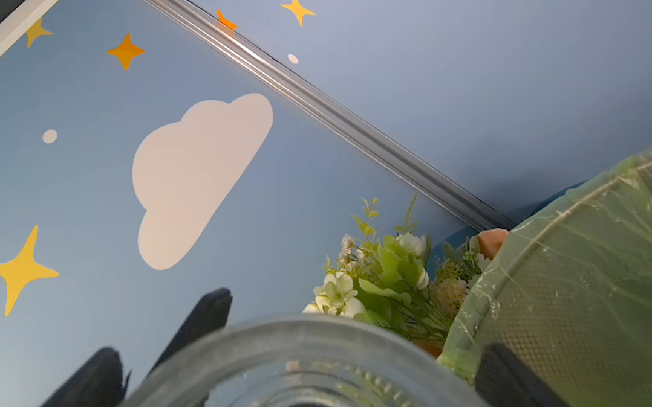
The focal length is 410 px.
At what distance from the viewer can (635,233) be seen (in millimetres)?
248

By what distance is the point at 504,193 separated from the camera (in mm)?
676

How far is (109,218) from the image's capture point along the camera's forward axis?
595mm

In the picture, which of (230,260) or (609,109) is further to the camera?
(230,260)

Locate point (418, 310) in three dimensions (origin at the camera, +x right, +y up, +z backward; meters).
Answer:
(0.101, -0.107, -0.488)

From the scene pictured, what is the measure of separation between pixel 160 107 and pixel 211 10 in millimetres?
178

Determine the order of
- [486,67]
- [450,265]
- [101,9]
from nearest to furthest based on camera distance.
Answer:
[486,67], [450,265], [101,9]

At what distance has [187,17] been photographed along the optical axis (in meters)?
0.657

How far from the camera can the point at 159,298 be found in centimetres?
59.9

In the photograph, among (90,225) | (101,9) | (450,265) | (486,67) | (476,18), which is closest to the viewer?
(476,18)

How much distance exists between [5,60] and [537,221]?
756 millimetres

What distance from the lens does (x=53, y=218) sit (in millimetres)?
575

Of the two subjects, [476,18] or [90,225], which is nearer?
[476,18]

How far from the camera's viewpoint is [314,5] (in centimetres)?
51.6

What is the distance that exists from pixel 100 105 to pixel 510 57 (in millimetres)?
590

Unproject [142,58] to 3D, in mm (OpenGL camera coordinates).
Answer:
(-314, 232, -643)

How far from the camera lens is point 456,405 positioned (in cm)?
7.5

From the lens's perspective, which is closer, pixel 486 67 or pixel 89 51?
pixel 486 67

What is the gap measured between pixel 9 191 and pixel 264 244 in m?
0.386

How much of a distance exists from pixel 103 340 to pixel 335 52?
50.5 centimetres

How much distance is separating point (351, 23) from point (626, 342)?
40.6cm

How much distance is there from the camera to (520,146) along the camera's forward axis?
0.560 m

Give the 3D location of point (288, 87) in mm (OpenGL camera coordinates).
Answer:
(-67, 192, -686)
